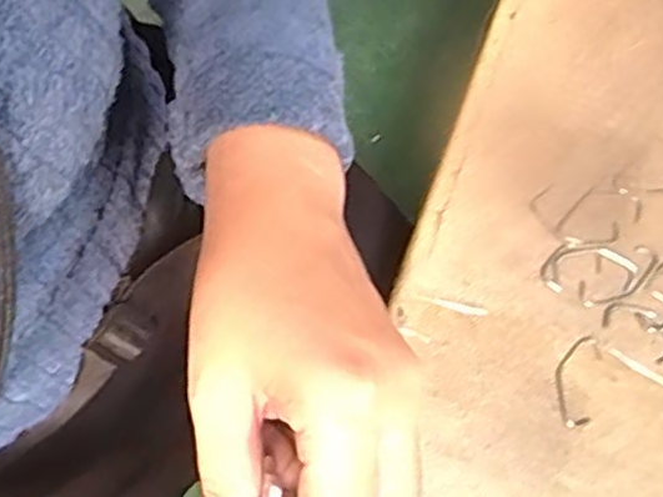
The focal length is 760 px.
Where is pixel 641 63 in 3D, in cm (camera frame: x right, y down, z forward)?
(15.1, -9.1, 37.4)

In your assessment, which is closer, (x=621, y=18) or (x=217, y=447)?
(x=217, y=447)

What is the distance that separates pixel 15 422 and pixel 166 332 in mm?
75

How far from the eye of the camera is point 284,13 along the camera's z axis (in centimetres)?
25.9

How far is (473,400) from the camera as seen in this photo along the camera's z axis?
33.7cm

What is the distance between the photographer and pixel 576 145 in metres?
0.365

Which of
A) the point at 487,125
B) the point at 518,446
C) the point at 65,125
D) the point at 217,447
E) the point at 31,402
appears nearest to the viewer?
the point at 65,125

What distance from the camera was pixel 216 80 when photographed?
249 millimetres

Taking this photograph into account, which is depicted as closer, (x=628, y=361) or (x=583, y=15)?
(x=628, y=361)

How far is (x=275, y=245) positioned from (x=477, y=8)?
1356mm

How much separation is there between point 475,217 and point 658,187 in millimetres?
87

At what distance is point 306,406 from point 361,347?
2.3 centimetres

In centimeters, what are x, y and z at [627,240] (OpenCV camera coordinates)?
(13.6, -0.4, 35.1)

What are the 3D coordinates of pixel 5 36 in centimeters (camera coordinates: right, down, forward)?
(-7.0, -4.6, 16.1)

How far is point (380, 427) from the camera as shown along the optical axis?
20.3 centimetres

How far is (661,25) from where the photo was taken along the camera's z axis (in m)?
0.379

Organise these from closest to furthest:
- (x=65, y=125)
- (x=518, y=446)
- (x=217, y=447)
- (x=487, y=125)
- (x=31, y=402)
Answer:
(x=65, y=125) < (x=217, y=447) < (x=31, y=402) < (x=518, y=446) < (x=487, y=125)

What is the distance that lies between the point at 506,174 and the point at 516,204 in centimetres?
1.5

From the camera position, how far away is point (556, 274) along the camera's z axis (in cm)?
34.7

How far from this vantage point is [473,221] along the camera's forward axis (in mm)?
355

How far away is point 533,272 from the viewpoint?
349 mm

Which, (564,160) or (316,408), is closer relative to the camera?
(316,408)

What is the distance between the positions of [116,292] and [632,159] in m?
0.245
